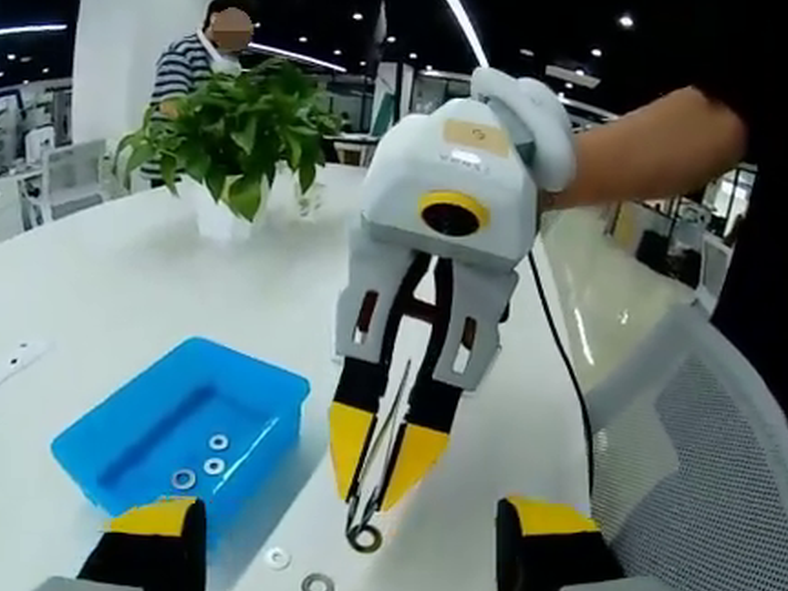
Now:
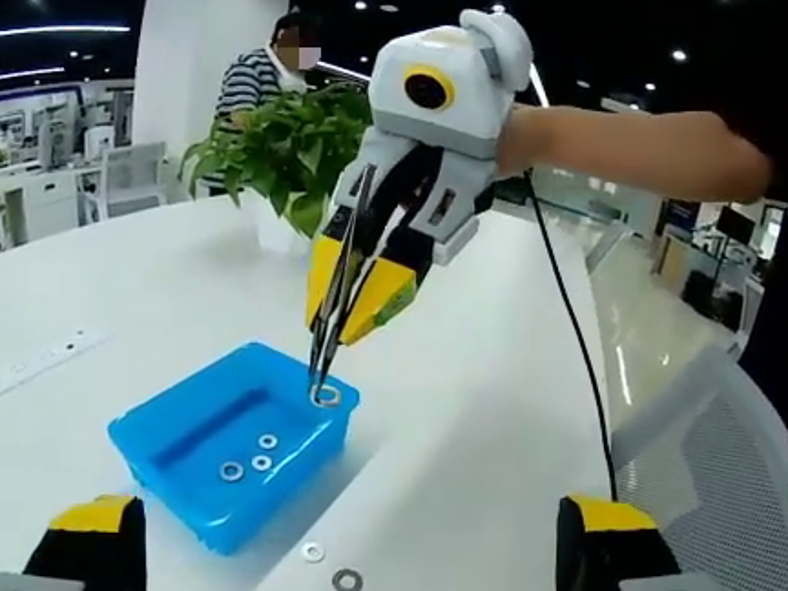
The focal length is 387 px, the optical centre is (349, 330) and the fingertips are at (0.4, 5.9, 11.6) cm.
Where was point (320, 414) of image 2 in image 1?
[269, 409]
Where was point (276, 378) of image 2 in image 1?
[221, 373]
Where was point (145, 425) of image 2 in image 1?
[89, 439]
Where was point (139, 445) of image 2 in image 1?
[86, 462]
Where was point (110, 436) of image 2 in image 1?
[54, 455]
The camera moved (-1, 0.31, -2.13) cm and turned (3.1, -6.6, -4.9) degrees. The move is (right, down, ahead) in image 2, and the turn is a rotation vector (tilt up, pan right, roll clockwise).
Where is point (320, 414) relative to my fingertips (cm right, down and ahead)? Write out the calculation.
Same point in image 1: (269, 409)
Lens distortion: too large to triangulate
Estimated depth ≈ 33.4 cm
Right of the camera ≈ -2.6 cm
Down from the camera ≈ 7.4 cm
Offset = (right, down, depth) - fingertips = (-2.6, 7.4, 33.4) - (0.4, 5.9, 11.6) = (-3.0, 1.5, 21.8) cm
Between the fingers? no
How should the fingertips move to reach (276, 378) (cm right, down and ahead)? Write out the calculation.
Same point in image 1: (221, 373)
Lens distortion: too large to triangulate
Estimated depth ≈ 35.4 cm
Right of the camera ≈ -6.8 cm
Down from the camera ≈ 4.5 cm
Offset = (right, down, depth) - fingertips = (-6.8, 4.5, 35.4) - (0.4, 5.9, 11.6) = (-7.2, -1.4, 23.8) cm
Between the fingers? no
